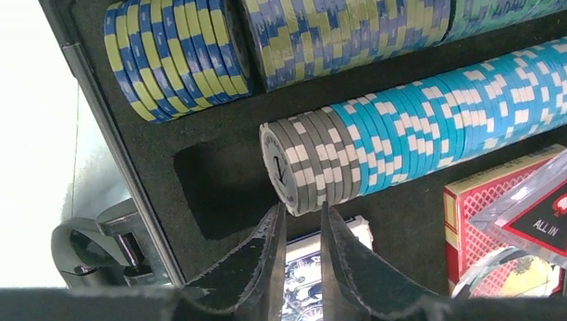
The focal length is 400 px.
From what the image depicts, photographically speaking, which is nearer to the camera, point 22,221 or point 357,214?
point 357,214

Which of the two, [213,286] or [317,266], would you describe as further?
[317,266]

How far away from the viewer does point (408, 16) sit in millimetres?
130

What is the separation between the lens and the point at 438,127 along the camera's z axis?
0.480 feet

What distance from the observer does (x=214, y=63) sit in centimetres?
12.3

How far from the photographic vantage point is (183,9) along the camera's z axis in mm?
119

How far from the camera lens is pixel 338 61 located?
0.135 meters

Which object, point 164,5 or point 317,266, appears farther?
point 317,266

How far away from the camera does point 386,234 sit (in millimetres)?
179

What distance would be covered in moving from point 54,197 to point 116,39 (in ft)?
0.364

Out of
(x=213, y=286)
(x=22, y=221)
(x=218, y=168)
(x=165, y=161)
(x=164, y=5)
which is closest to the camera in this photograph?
(x=213, y=286)

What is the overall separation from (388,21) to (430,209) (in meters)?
0.092

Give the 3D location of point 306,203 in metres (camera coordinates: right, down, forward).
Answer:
(0.009, 0.016, 0.150)

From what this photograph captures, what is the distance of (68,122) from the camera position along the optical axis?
0.600ft

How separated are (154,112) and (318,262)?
3.58 inches

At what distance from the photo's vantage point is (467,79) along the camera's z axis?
0.502 feet

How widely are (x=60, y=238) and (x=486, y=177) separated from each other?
19.4 cm

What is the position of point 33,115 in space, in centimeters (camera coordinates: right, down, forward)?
(-10.8, -2.0, 17.9)

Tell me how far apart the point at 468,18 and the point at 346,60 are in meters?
0.047

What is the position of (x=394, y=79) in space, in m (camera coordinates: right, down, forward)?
(0.044, -0.032, 0.155)

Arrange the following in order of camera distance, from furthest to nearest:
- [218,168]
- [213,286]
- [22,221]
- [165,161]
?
[22,221], [218,168], [165,161], [213,286]

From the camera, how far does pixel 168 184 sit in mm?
149

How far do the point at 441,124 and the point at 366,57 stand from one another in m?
0.038
